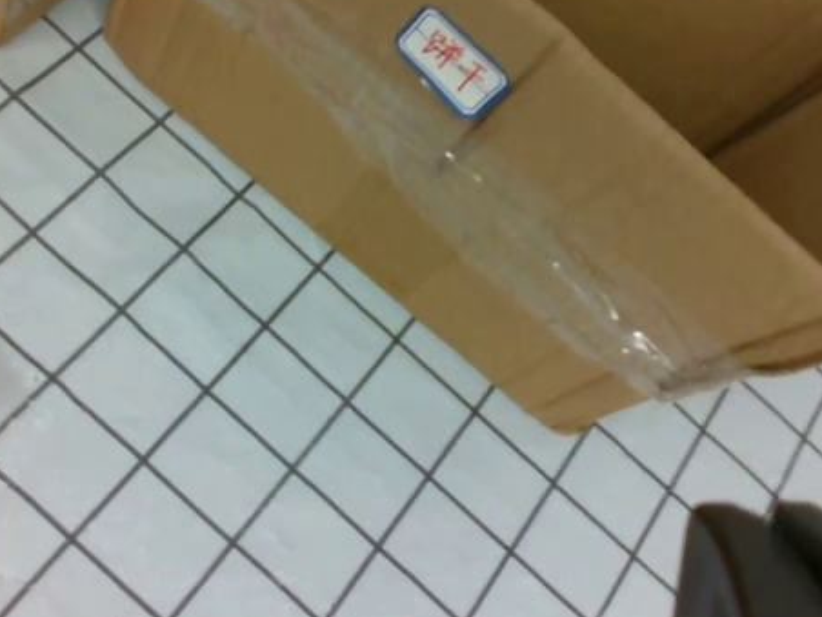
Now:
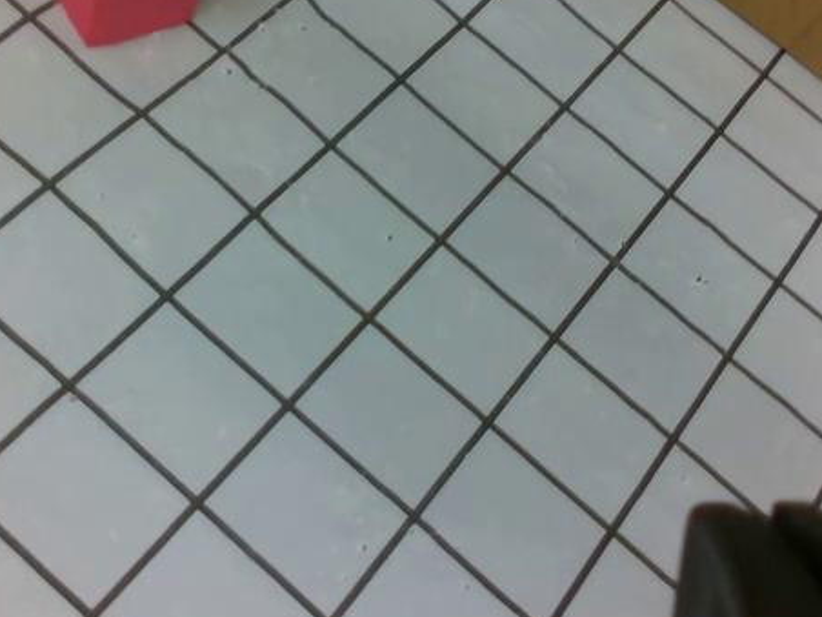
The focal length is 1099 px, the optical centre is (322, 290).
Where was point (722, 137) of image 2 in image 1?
[431, 482]
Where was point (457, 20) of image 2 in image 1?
[201, 389]
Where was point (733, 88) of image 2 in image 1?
[446, 429]
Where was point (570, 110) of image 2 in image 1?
[297, 471]
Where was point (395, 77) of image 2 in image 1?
[138, 458]
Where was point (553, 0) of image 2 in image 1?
[292, 357]
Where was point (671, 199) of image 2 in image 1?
[379, 552]
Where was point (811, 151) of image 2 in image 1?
[509, 486]
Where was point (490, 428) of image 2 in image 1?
out of view
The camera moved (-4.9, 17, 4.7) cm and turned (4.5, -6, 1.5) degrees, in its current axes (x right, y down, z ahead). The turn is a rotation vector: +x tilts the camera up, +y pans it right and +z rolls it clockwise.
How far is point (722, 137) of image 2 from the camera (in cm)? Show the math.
Match in image 1: (431, 482)
Lens distortion: small
Without the rotation = (431, 482) rotated by (-4.5, 6, -1.5) degrees = (558, 572)
Shift in y = 572 - 137 = 435 px
Pixels from centre = 572 - 290 = 282 px
Depth = (focal length · move down - pixels from centre · move ahead) / shift = (1099 · 17 - 282 · 4.7) / 435 = (18683 - 1325.4) / 435 = 17357.6 / 435 = 39.9 cm
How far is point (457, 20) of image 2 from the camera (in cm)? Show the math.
Match in image 1: (201, 389)
Lens distortion: small
Without the rotation = (201, 389) rotated by (-4.5, 6, -1.5) degrees = (320, 478)
Shift in y = 478 - 20 = 458 px
Pixels from centre = 478 - 290 = 188 px
Depth = (focal length · move down - pixels from centre · move ahead) / shift = (1099 · 17 - 188 · 4.7) / 458 = (18683 - 883.6) / 458 = 17799.4 / 458 = 38.9 cm
